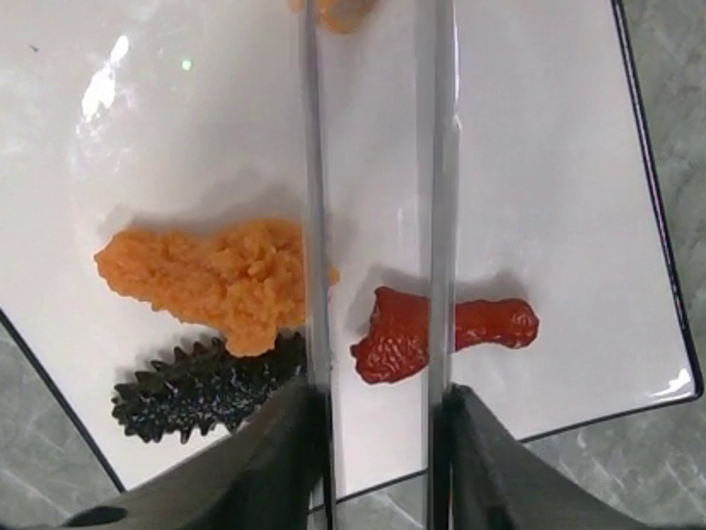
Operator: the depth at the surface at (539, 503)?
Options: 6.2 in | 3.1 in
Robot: 3.1 in
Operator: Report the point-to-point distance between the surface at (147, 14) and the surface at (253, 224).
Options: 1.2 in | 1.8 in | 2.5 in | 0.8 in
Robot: 2.5 in
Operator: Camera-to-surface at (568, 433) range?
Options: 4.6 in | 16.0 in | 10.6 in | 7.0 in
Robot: 10.6 in
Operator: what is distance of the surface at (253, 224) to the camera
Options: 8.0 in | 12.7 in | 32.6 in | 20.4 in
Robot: 8.0 in
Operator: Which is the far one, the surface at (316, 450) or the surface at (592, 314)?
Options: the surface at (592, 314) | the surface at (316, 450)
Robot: the surface at (592, 314)
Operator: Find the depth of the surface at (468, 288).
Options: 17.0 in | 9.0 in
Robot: 9.0 in
